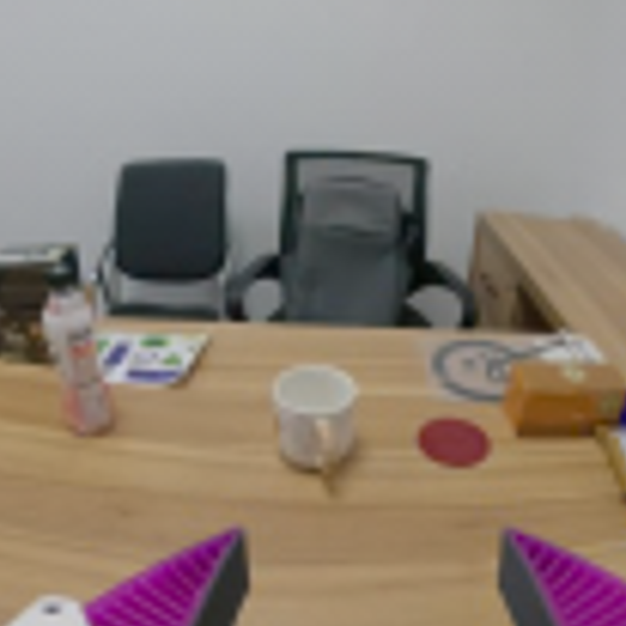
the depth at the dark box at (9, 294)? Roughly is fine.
69 cm
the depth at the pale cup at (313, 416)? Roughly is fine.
53 cm
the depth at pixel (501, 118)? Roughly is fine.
173 cm
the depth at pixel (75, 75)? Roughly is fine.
167 cm
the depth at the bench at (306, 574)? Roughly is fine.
45 cm
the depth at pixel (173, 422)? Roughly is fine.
65 cm
